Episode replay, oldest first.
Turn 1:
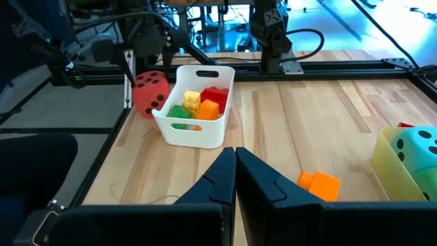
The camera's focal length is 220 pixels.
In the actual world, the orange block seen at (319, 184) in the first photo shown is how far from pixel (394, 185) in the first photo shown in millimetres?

117 mm.

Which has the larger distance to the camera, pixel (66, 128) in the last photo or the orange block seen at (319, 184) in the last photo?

Pixel (66, 128) in the last photo.

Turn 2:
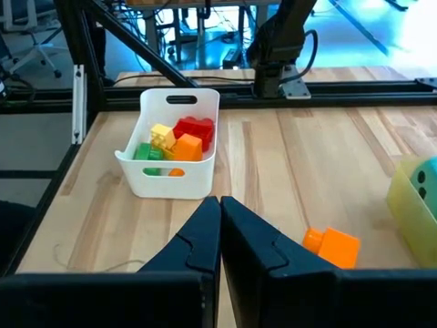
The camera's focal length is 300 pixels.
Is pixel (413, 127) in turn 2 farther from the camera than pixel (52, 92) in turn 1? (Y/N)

N.

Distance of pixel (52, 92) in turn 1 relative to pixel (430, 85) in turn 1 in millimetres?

2760 mm.

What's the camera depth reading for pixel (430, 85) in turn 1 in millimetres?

535 mm.

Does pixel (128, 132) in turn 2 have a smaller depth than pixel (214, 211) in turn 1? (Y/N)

N.

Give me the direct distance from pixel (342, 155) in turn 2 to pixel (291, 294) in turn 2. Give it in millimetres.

501 mm.

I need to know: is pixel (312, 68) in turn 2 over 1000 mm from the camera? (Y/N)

N.

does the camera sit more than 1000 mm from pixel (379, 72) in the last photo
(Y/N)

N.

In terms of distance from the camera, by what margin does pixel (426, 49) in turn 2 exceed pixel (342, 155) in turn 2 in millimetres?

2386 mm.

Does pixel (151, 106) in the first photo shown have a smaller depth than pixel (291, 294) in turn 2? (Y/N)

N.

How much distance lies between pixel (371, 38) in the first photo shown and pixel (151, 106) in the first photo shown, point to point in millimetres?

3236 mm.

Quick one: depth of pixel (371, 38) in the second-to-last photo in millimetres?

2753 mm.

